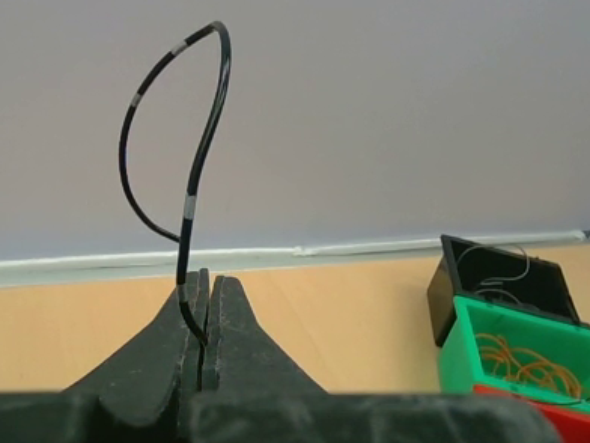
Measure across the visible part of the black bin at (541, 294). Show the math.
Physical size ≈ 15.9 cm
Edges: (428, 292), (562, 273)
Apparent size = √((562 - 428)² + (292 - 273)²) = 135 px
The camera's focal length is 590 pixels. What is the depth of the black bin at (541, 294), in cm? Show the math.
Depth = focal length × physical size / apparent size = 590 × 15.9 / 135 = 69.5 cm
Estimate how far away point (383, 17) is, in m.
0.611
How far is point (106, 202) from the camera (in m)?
0.624
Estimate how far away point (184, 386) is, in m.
0.079
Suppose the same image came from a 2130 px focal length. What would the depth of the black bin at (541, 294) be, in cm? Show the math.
Depth = focal length × physical size / apparent size = 2130 × 15.9 / 135 = 250.9 cm
